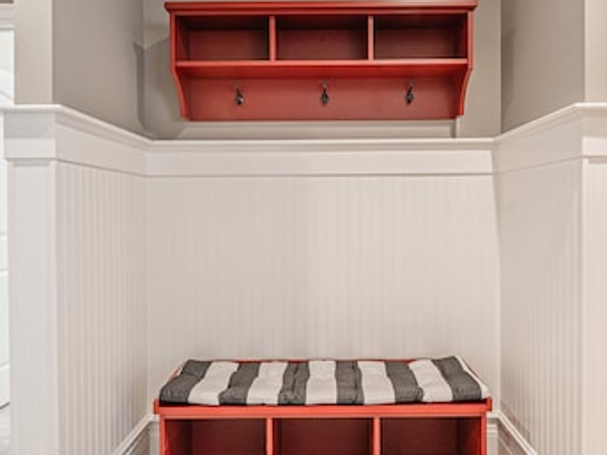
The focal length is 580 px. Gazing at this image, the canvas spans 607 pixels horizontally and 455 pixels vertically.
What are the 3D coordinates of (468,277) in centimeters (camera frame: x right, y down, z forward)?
(73, 22, 257)

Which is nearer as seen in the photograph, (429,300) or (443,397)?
(443,397)

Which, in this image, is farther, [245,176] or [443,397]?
[245,176]

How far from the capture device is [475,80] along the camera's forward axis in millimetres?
2575

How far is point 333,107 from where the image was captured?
2601 millimetres

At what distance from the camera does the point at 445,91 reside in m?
2.57

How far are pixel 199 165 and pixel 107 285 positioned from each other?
2.27 ft

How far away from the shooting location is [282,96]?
260cm

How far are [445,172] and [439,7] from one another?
2.23 ft

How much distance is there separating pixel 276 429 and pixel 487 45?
6.09 ft

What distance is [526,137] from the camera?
7.05 feet

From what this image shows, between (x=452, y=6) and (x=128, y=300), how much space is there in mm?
1750

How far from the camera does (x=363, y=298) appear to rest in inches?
102

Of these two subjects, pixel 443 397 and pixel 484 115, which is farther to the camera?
pixel 484 115

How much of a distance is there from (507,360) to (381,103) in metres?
1.24

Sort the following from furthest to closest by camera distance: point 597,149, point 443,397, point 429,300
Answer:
point 429,300 > point 443,397 > point 597,149

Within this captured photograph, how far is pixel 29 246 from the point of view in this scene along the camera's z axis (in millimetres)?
1754

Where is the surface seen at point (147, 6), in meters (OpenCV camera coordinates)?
(-0.68, -0.98, 2.60)

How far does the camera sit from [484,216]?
256 cm

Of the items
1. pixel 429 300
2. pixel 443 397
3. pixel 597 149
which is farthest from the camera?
pixel 429 300

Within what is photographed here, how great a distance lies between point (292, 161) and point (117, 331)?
1001 millimetres

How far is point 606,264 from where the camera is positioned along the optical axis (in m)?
1.74

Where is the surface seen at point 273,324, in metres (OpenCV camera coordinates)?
(-0.13, 0.43, 2.60)
